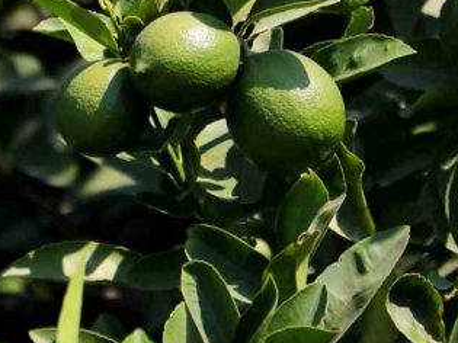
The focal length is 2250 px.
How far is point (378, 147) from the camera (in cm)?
112.9
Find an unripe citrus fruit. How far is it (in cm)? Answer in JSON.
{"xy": [285, 112], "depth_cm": 94.1}
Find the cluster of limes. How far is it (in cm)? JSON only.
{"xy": [197, 79], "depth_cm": 93.4}
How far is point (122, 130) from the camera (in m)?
0.97
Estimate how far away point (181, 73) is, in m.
0.93
